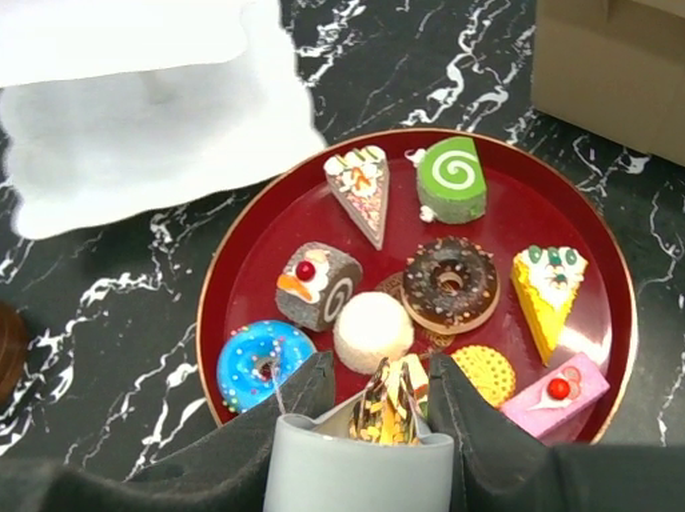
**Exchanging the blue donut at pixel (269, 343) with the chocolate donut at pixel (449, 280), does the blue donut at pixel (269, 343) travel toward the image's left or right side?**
Right

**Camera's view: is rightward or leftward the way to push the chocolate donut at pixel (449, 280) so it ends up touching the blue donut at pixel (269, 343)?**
Leftward

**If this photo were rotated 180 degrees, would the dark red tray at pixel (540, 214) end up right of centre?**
No

